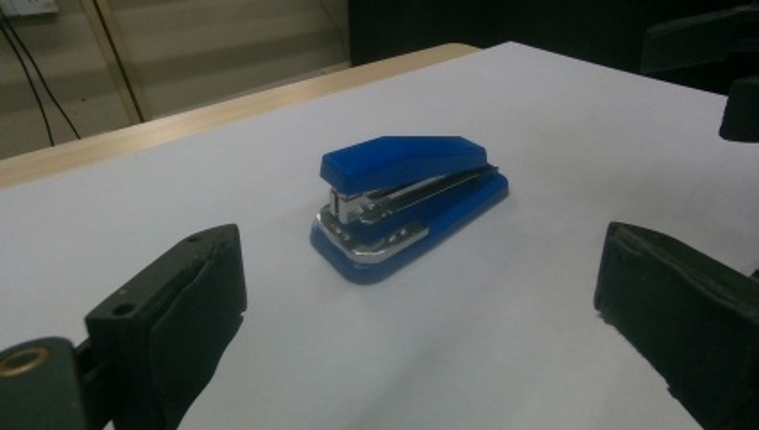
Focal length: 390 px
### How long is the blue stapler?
11.3 cm

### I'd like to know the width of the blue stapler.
6.9 cm

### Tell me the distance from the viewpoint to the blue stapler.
21.9 cm

